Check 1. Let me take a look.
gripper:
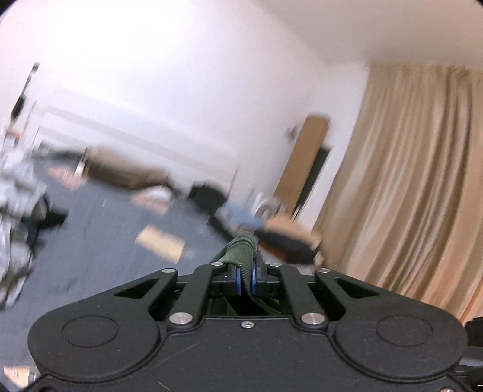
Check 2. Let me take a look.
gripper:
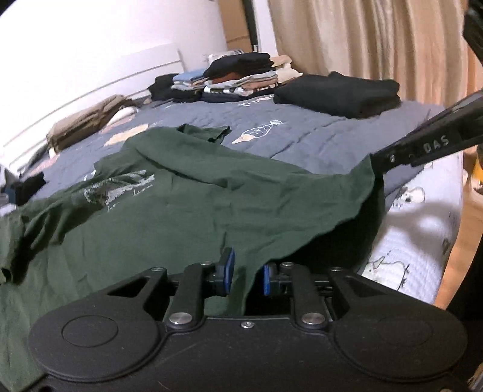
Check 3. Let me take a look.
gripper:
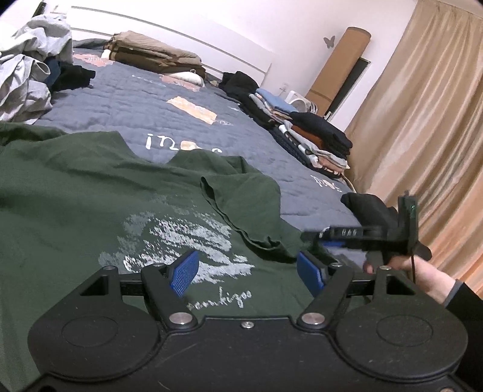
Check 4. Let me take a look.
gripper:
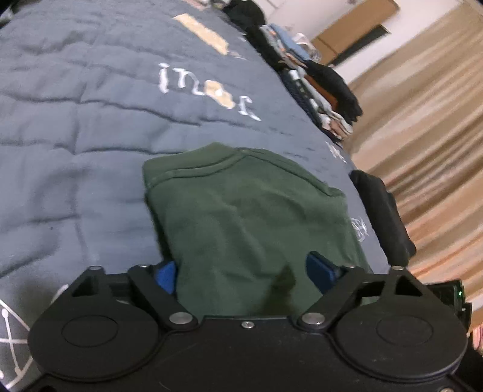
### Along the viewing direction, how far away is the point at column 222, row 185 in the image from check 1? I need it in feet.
approximately 6.5ft

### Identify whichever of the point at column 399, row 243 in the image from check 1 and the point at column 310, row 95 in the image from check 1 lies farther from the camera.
the point at column 310, row 95 in the image from check 1

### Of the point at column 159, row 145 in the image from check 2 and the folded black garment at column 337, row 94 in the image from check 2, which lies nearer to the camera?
the point at column 159, row 145 in the image from check 2

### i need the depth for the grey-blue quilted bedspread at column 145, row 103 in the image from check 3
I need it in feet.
approximately 2.0ft

